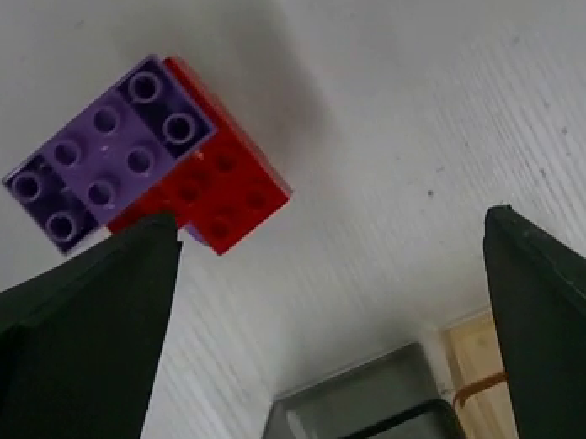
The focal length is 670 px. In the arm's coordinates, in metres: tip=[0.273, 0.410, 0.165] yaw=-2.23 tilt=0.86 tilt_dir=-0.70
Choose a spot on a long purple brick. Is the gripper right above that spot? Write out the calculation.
Long purple brick: at (127, 140)
Where the gripper would land: (330, 178)
Error right in the image ≈ -0.061 m
Error up in the image ≈ 0.018 m
Image right, in the arm's axes = (cos(yaw), sin(yaw)) = (cos(-2.23), sin(-2.23)) = (-0.612, -0.790)
Image up, in the arm's axes = (-sin(yaw), cos(yaw)) = (0.790, -0.612)
Move = error right × image right + error up × image up = -0.061 × (-0.612, -0.790) + 0.018 × (0.790, -0.612) = (0.052, 0.037) m
Target = tip + move = (0.273, 0.410) + (0.052, 0.037) = (0.325, 0.447) m
Distance to move = √(0.052² + 0.037²) = 0.064 m
Lined up (within 0.02 m)? 0.064 ≥ 0.02, so no
